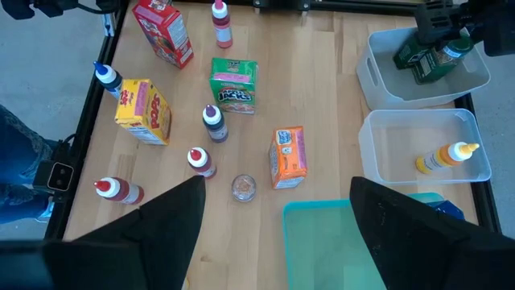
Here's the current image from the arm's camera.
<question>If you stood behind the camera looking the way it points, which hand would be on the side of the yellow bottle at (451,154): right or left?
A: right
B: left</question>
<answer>A: right</answer>
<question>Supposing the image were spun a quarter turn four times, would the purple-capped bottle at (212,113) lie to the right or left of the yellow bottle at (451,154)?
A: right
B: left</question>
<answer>B: left</answer>
